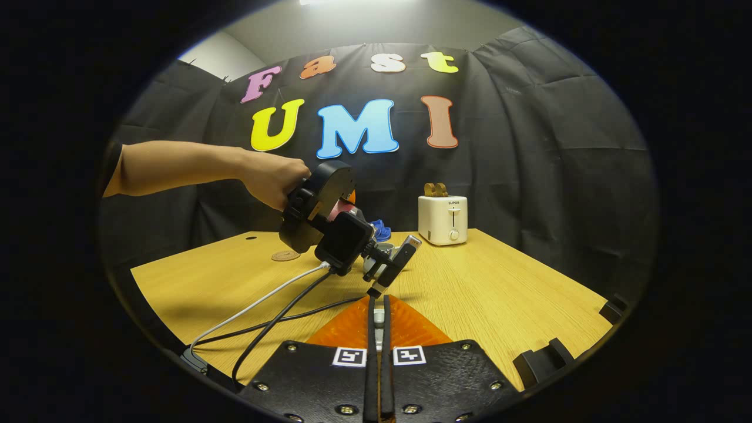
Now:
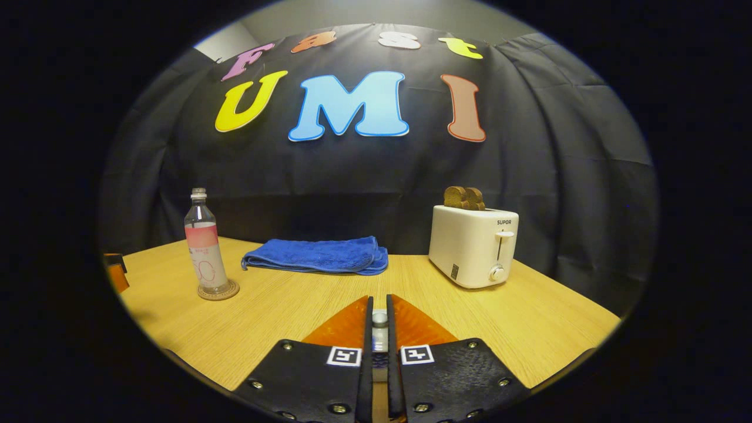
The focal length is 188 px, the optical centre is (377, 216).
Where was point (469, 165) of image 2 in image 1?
[446, 166]
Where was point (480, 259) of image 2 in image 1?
[442, 226]
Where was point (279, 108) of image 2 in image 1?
[304, 132]
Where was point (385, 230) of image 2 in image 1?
[388, 214]
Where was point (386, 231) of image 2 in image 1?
[389, 215]
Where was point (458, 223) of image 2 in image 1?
[428, 205]
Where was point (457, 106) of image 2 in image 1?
[434, 122]
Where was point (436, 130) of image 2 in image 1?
[419, 143]
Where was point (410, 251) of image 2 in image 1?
[406, 229]
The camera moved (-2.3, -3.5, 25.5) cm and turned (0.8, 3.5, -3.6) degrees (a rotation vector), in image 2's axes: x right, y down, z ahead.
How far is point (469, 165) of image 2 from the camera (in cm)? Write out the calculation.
Same point in image 1: (446, 166)
Lens distortion: too large to triangulate
Estimated depth ≈ 49.8 cm
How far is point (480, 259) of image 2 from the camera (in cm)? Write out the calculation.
Same point in image 1: (442, 226)
Lens distortion: too large to triangulate
Estimated depth ≈ 27.8 cm
